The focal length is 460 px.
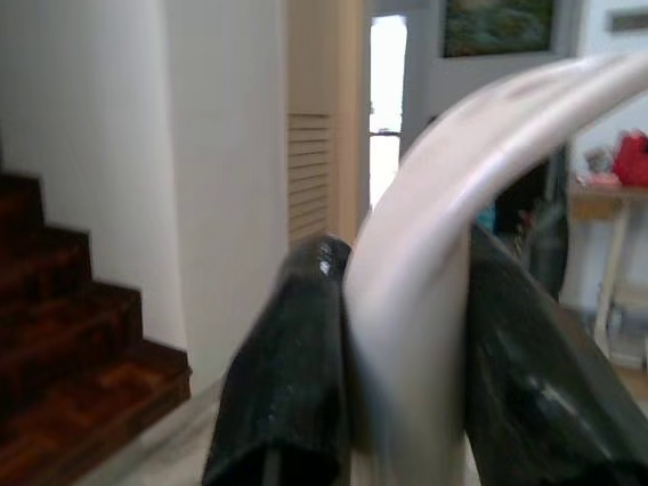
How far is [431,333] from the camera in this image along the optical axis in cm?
6.4

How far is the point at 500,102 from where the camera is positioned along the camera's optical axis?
0.222 ft

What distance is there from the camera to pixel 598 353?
6.2cm

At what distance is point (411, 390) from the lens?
2.63 inches

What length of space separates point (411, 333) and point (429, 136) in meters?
0.03

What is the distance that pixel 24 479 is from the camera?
2.848 feet

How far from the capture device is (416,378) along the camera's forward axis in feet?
0.22

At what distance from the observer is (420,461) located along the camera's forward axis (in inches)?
2.84

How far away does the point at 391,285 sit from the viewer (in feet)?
0.20

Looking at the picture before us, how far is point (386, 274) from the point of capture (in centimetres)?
6.3

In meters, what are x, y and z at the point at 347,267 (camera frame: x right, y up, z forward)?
(0.004, -0.004, 0.072)

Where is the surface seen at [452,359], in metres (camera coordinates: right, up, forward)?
(0.018, -0.017, 0.066)

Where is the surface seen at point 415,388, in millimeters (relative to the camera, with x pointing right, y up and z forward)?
(13, -21, 67)

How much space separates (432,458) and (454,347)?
2.0 cm
